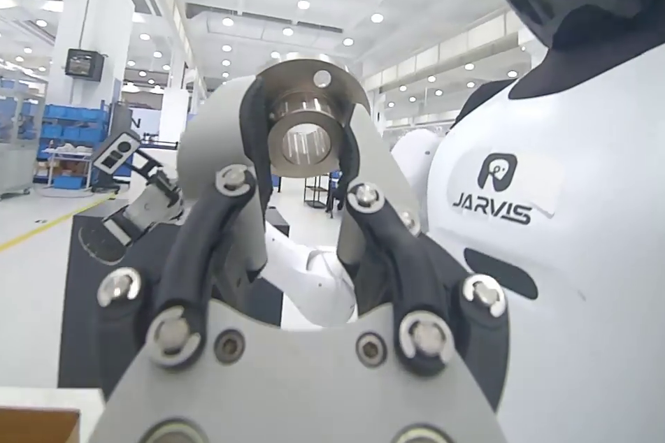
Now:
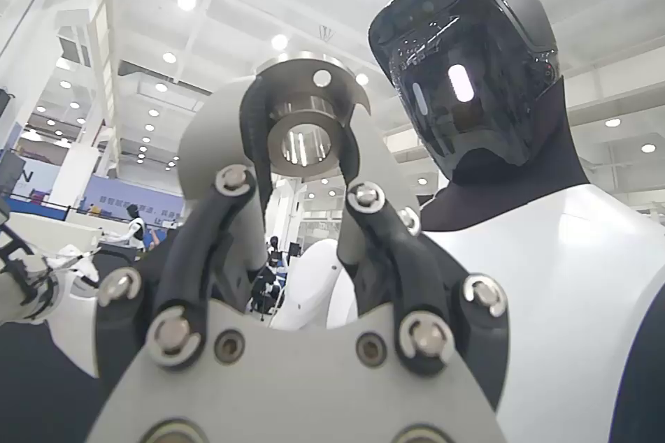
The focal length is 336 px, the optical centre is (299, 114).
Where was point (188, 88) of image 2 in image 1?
[253, 17]
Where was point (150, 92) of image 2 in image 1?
[219, 29]
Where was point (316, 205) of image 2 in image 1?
[397, 113]
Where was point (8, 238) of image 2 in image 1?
[145, 160]
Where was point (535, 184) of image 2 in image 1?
[650, 35]
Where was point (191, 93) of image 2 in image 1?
[257, 22]
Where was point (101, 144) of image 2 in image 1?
[188, 86]
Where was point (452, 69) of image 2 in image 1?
out of view
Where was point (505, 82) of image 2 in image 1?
out of view
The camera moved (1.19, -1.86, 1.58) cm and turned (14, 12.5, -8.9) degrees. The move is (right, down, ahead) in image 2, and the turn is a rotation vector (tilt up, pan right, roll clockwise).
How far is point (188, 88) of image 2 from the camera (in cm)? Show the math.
Same point in image 1: (253, 17)
Lens distortion: small
Corrected for the turn = (253, 17) rotated by (-14, -12.5, 8.9) degrees = (188, 87)
Disparity in y = 87 - 88 = -1 px, too small to triangulate
Depth ≈ 842.3 cm
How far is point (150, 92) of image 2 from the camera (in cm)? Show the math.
Same point in image 1: (219, 29)
Lens distortion: small
Corrected for the turn = (219, 29) rotated by (-14, -12.5, 8.9) degrees = (149, 92)
Disparity in x = 149 - 150 = -1 px, too small to triangulate
Depth ≈ 819.5 cm
